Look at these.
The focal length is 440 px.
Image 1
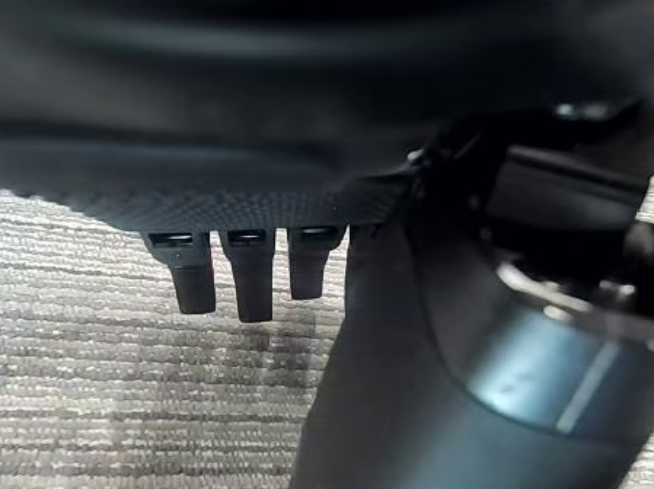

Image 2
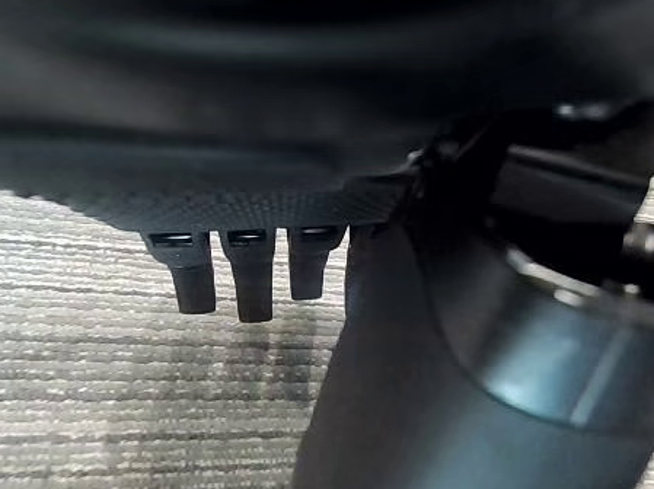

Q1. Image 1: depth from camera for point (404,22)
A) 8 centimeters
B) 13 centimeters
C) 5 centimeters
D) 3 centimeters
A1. C) 5 centimeters

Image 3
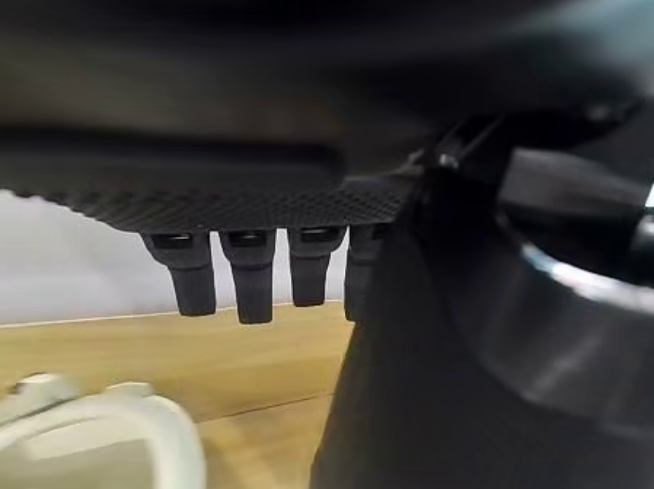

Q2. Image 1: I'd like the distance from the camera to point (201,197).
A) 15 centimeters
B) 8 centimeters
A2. B) 8 centimeters

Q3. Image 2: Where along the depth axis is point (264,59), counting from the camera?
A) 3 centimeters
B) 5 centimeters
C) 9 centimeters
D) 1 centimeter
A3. B) 5 centimeters

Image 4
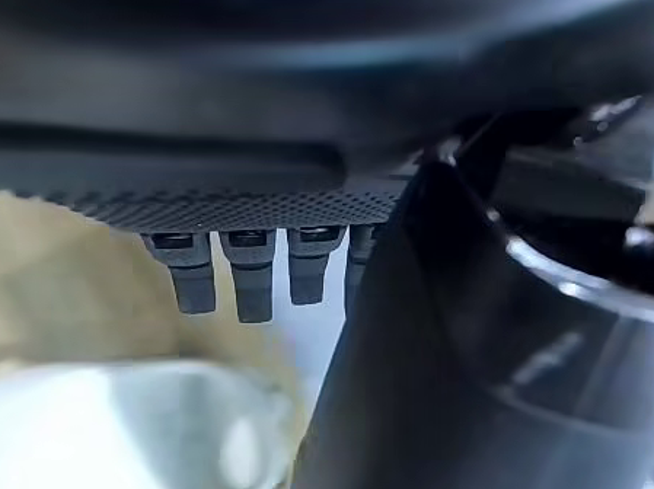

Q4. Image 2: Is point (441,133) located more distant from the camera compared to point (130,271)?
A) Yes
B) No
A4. B) No

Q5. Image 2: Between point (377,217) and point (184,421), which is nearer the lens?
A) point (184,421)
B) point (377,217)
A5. B) point (377,217)

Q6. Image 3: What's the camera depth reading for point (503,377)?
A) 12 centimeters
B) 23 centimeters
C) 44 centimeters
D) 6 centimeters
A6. D) 6 centimeters

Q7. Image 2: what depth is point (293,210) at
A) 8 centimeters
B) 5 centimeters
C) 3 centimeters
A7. A) 8 centimeters

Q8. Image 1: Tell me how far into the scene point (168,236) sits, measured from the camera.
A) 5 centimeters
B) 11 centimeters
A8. B) 11 centimeters

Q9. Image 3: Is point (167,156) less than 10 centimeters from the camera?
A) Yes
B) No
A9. A) Yes

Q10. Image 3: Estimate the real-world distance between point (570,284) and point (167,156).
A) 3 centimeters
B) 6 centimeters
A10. B) 6 centimeters

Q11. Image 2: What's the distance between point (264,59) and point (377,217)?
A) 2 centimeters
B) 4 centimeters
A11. B) 4 centimeters

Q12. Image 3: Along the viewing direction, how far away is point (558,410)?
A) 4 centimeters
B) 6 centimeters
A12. B) 6 centimeters

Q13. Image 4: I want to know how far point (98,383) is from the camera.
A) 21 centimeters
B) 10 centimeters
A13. A) 21 centimeters

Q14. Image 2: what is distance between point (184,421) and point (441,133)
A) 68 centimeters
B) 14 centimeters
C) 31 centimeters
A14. B) 14 centimeters

